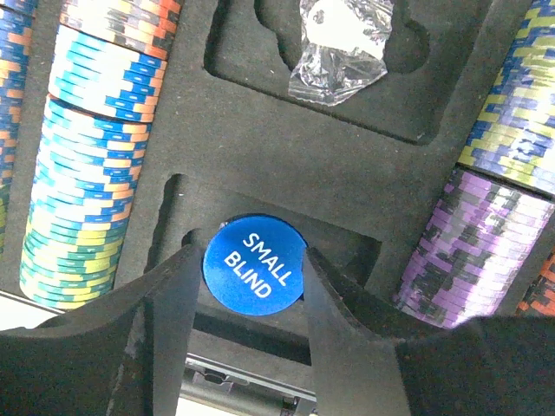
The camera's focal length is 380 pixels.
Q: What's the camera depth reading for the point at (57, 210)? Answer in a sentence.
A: That's 5.4 inches.
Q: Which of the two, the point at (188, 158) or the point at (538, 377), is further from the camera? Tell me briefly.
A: The point at (188, 158), I'd say.
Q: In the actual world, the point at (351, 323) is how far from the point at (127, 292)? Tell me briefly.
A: approx 2.2 inches
